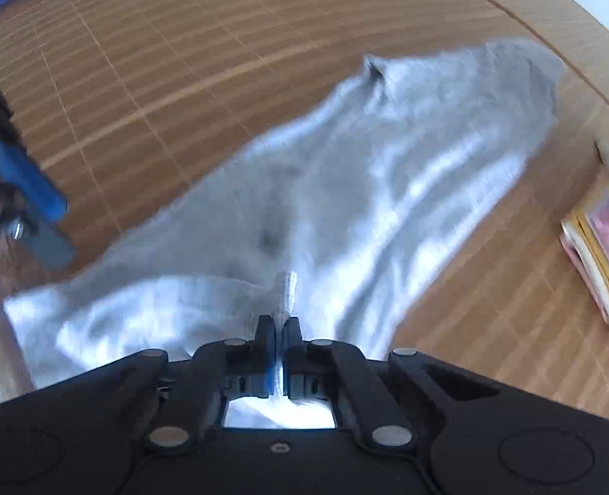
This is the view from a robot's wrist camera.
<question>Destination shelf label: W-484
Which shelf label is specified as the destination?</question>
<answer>The specified destination shelf label is W-484.</answer>
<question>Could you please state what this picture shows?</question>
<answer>The picture shows a black gripper holding part of a light grey cloth that is spread over a brown surface.</answer>
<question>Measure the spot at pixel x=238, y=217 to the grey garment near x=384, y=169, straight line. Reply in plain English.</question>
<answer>roughly 130 mm</answer>
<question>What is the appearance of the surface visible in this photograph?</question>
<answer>The surface is brown with a pattern of thin lines and lighter stripes.</answer>
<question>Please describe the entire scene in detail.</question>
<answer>A light grey piece of fabric lies stretched diagonally across a brown, lined surface, with a black gripper at the bottom of the view pinching part of it. A blue and dark object is partly visible at the left edge. At the right edge there is a small stack of thin, flat items in pink and yellowish tones.</answer>
